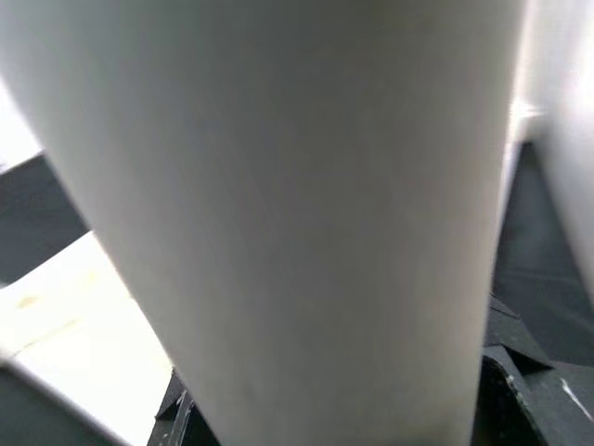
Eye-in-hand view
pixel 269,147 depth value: 4.3cm
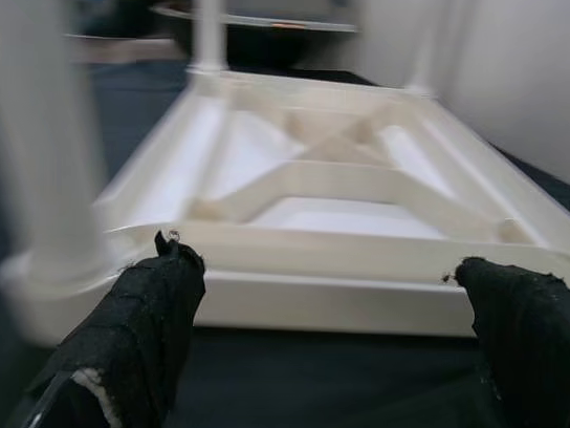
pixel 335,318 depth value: 21.1cm
